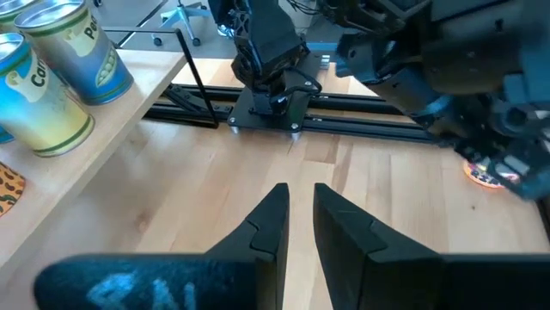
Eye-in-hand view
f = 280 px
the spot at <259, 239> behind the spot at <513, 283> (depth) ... 3 centimetres
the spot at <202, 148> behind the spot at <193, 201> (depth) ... 7 centimetres
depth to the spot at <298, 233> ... 35 centimetres
